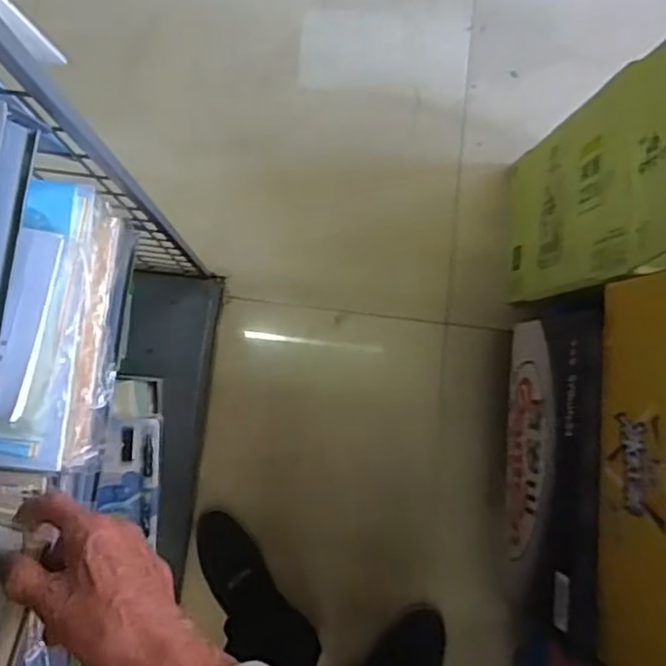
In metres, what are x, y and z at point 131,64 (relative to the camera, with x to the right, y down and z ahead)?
(-0.356, -0.475, 1.103)

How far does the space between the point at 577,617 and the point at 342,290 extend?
0.554 meters

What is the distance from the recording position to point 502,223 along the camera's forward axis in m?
1.147

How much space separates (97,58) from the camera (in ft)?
3.632

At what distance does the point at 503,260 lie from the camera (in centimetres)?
114.6

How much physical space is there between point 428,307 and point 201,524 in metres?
0.509

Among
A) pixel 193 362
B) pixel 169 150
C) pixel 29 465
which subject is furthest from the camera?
pixel 169 150

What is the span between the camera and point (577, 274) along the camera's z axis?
2.966 ft

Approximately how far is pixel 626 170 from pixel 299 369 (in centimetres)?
56.3

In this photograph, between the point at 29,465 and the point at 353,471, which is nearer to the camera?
the point at 29,465

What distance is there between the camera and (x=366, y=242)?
113.6 cm

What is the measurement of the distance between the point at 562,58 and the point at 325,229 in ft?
1.574

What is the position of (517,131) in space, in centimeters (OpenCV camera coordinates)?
(28.8, -33.2, 114.0)

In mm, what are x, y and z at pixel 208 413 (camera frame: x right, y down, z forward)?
(-216, 134, 1120)

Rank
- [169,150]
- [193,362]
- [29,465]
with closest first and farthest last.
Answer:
[29,465] < [193,362] < [169,150]

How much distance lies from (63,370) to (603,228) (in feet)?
2.112

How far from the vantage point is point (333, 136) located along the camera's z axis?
1.119 metres

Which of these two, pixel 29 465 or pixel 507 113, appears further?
pixel 507 113

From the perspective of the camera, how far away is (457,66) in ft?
3.812

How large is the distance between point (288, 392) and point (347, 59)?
1.899ft

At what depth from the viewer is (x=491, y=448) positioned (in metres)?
1.114

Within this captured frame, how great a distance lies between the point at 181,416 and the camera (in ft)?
3.231
